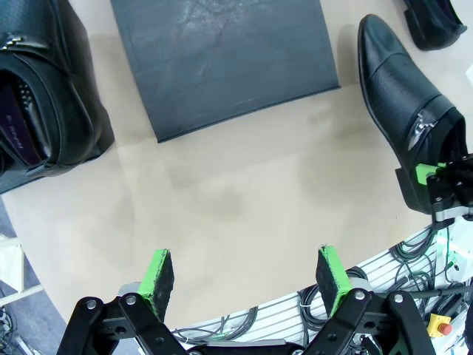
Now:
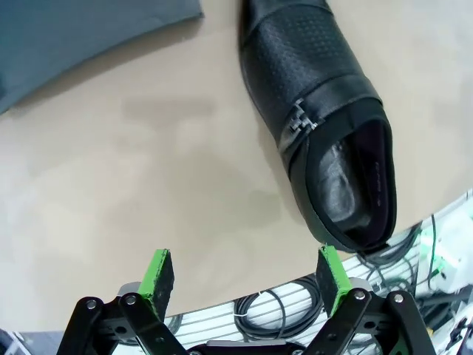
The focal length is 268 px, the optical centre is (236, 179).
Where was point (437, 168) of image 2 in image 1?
hidden
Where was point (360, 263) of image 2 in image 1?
[393, 258]
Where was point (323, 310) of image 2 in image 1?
hidden
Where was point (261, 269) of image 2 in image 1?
[346, 254]
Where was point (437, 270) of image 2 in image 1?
[451, 262]
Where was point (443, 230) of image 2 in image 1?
[454, 230]
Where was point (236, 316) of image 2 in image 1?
[302, 306]
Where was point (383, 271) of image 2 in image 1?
[410, 265]
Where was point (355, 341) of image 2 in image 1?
hidden
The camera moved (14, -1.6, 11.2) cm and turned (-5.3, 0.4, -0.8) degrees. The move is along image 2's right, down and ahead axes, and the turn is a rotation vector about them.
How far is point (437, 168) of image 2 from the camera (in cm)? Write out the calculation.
In image 1: hidden, so can't triangulate
Depth by eye ≈ 28.1 cm
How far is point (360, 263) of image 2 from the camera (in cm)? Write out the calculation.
In image 1: (393, 258)
Lens distortion: too large to triangulate
Depth by eye ≈ 47.7 cm
